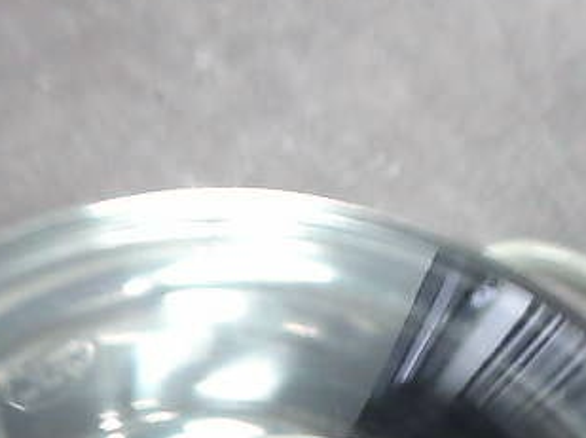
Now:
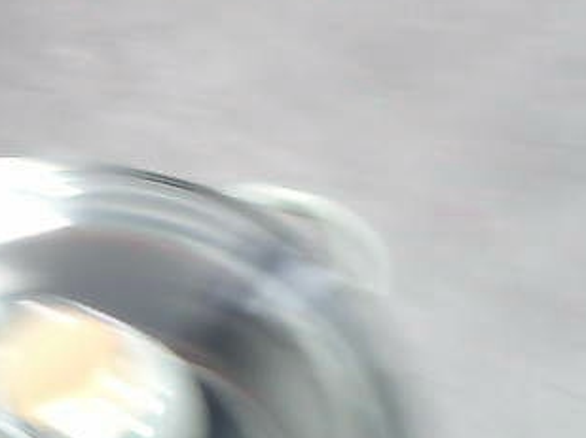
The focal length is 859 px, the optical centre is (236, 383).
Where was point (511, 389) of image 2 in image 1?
out of view
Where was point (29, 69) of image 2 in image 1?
[155, 75]
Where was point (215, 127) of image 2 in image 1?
[374, 159]
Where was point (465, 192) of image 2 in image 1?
out of view
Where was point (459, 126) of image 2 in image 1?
out of view
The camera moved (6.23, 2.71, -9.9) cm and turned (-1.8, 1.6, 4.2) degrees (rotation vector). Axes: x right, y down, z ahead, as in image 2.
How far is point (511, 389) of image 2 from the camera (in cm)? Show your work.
Match in image 1: out of view, so can't triangulate
Depth by eye ~ 48.2 cm
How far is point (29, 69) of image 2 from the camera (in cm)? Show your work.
Match in image 1: (155, 75)
Lens distortion: small
Without the rotation = (155, 75) rotated by (1.8, -1.6, -4.2) degrees = (106, 51)
Parallax in x = 106 - 29 = 77 px
Pixels from centre = 106 - 236 = -130 px
Depth = (focal length * move right - pixels from centre * move ahead) / parallax = (859 * 6.23 - (-130) * (-9.9)) / 77 = (5351.57 - 1287) / 77 = 4064.57 / 77 = 52.8 cm
